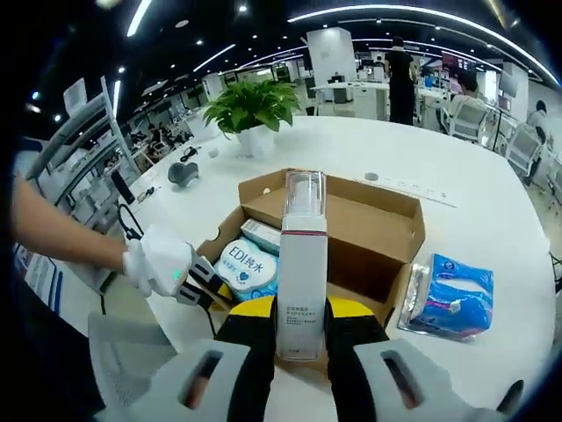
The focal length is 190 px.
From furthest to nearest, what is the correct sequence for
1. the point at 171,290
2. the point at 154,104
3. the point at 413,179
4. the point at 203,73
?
the point at 203,73
the point at 154,104
the point at 413,179
the point at 171,290

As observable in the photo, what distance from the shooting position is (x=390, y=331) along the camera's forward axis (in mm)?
200

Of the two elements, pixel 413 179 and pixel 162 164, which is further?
pixel 162 164

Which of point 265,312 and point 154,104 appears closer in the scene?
point 265,312

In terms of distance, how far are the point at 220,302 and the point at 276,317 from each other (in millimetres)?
164

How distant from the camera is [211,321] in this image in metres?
0.259

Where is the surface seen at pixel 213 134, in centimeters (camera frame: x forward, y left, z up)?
(116.7, 59.2, 58.3)

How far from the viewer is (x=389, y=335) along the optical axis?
19.7 cm

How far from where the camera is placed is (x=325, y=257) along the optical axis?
4.01 inches

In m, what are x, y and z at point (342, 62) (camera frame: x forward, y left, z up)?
(3.666, -1.296, 4.149)

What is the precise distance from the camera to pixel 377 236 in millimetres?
240

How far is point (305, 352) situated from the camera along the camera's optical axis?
0.087 metres

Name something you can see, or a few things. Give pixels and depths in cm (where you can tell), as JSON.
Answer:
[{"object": "wet wipes", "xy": [247, 263], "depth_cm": 26.7}, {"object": "tall white pump bottle", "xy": [300, 265], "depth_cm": 10.0}, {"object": "potted plant", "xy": [252, 105], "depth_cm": 55.1}, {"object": "box", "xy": [370, 223], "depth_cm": 27.5}, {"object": "blue tissue pack", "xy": [453, 294]}]

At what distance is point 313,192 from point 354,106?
129.96 inches

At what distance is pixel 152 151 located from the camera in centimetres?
360.9

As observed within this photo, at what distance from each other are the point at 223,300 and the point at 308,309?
21.8cm

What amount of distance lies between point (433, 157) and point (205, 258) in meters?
0.718

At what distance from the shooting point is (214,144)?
1.018 m
